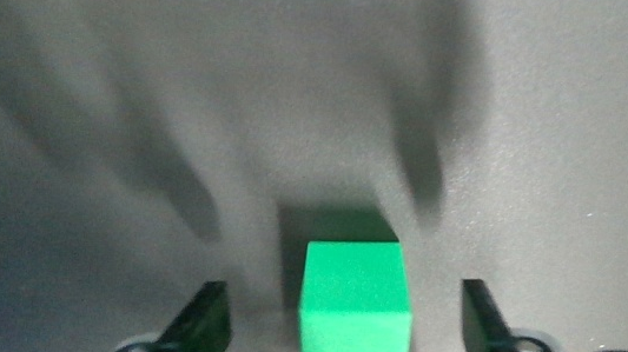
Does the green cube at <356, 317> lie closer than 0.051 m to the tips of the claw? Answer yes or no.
Yes.
